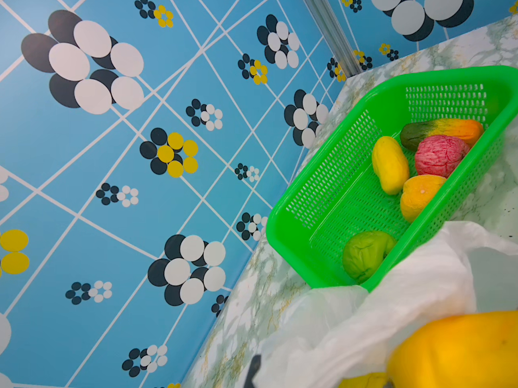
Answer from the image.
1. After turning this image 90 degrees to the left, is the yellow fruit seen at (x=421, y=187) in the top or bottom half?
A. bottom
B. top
B. top
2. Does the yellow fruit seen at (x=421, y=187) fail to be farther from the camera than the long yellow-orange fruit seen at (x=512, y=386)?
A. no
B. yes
A. no
